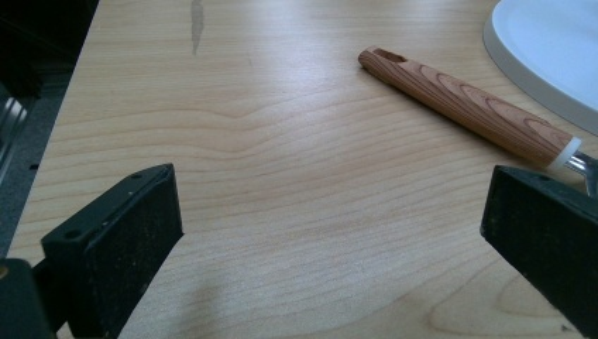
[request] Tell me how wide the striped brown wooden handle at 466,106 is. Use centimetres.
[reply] 1.9cm
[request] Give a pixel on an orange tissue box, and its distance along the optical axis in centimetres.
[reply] not in view
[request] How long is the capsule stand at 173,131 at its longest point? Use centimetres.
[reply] not in this picture
